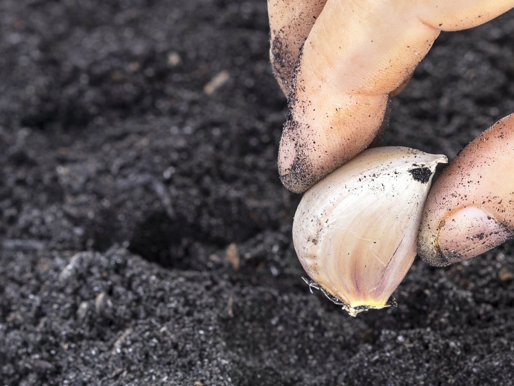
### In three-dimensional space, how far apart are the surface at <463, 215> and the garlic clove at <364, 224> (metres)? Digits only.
0.017

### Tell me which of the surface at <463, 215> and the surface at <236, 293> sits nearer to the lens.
surface at <463, 215>

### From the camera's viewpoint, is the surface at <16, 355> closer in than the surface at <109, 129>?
Yes.

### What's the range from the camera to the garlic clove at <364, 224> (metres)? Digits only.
0.171

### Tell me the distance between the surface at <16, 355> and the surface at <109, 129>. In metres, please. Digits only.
0.075

